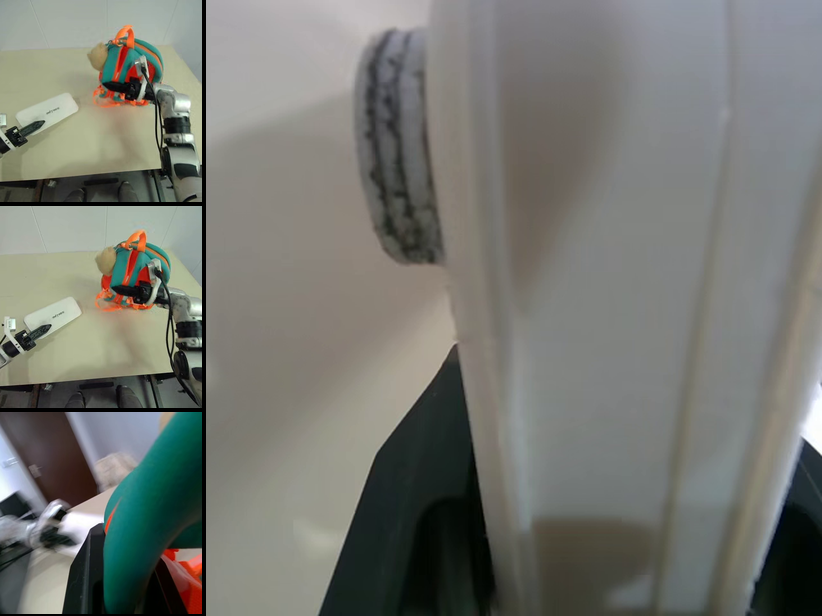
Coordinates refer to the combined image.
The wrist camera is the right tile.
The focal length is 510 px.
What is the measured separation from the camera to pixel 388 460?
64 mm

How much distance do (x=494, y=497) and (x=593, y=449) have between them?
1.3cm

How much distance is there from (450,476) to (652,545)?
2.6 centimetres

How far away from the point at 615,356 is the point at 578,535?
0.072 feet

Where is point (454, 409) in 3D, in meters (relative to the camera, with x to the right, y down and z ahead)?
(-0.008, 0.014, 0.067)

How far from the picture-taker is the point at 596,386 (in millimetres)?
57

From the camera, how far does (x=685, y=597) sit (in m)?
0.060

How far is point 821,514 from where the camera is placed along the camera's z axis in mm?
58

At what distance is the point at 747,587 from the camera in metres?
0.059

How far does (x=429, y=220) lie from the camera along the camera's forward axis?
0.064m

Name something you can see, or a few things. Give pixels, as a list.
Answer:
- white box (642, 296)

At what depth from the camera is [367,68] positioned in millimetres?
62

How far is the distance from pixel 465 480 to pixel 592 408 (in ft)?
0.055

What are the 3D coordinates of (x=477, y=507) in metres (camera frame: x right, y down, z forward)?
(-0.004, 0.023, 0.059)

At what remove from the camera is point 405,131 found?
6.2 cm
